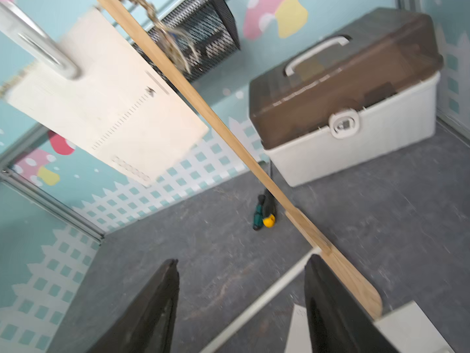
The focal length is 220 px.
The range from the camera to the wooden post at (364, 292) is 32.4 cm.
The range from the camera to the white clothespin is 14.2 cm.
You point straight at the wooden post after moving 18.5 cm to the right and 23.2 cm down.
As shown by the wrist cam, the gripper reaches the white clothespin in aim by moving up.
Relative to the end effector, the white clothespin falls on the left.
